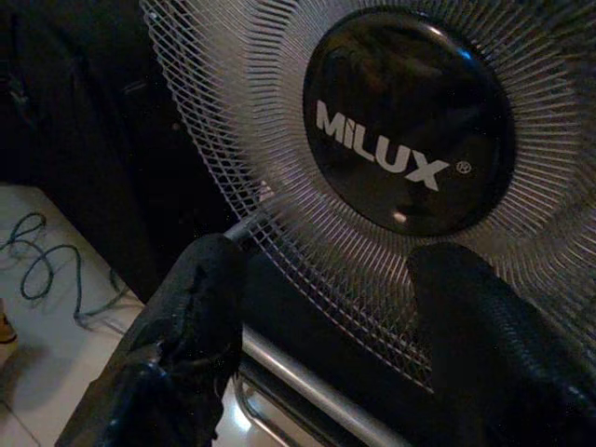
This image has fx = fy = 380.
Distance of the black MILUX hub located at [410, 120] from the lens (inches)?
5.4
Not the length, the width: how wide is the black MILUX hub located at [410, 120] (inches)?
3.6
